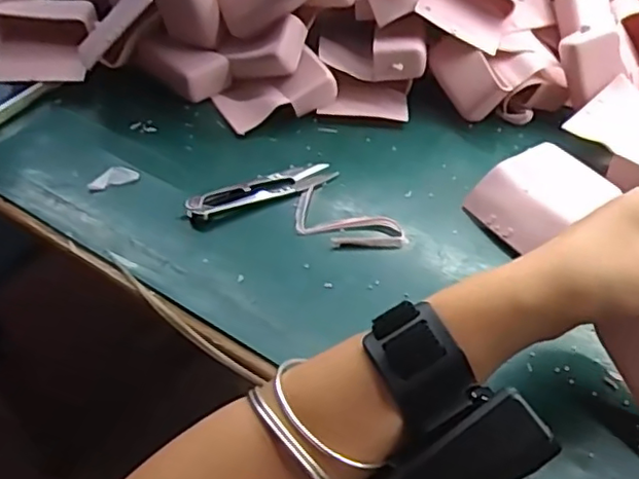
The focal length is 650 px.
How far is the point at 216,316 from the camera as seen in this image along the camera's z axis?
14.25 inches

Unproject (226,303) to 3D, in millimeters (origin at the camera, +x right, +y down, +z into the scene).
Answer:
(-51, 37, 367)

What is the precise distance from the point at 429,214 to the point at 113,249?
196mm

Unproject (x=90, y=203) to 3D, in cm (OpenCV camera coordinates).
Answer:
(-14.2, -2.2, 42.4)

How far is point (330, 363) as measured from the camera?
28.5cm

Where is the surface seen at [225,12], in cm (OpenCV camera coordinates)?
(-6.8, -16.7, 50.0)

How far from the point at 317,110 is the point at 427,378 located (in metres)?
0.28

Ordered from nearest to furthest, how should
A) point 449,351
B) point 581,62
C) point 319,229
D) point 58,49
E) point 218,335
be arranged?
point 449,351 → point 218,335 → point 319,229 → point 581,62 → point 58,49

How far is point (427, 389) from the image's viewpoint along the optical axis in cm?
27.0

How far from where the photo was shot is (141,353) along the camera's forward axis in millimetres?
1387

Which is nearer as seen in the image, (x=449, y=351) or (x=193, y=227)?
(x=449, y=351)

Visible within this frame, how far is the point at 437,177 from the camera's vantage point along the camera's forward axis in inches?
17.87

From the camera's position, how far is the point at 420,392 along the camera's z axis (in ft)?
0.89

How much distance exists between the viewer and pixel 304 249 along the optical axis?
39.9cm

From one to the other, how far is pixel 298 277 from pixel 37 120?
24.0 centimetres

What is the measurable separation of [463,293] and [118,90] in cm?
34.5

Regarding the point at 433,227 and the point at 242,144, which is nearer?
the point at 433,227

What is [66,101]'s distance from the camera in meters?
0.50

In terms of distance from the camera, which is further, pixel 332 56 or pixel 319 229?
pixel 332 56

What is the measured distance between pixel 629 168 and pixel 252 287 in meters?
0.27

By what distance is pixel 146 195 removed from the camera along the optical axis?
43.1 cm

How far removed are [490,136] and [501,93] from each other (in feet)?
0.11

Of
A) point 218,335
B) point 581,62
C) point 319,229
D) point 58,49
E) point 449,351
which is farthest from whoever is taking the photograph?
point 58,49
